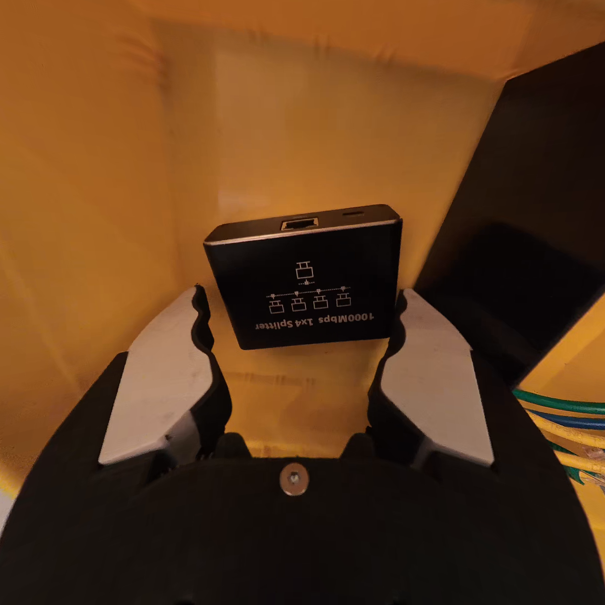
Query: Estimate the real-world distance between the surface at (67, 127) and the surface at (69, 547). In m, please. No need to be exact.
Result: 0.10
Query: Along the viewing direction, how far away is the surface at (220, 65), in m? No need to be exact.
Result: 0.10
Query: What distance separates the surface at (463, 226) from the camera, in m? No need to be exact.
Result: 0.11
